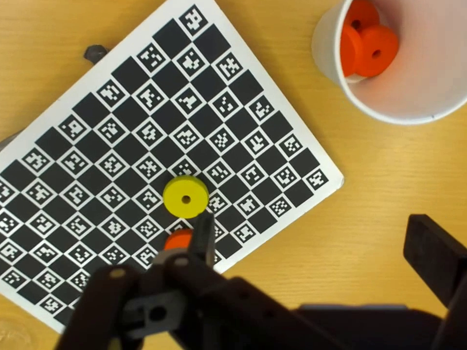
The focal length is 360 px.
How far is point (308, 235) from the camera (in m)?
0.333
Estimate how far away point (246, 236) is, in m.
0.321
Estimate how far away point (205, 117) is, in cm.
27.6
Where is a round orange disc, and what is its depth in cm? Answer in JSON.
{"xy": [351, 47], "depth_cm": 24.2}
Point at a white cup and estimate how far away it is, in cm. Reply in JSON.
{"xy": [451, 32], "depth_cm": 21.0}
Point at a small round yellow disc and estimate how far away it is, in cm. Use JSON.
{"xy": [185, 193], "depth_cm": 28.7}
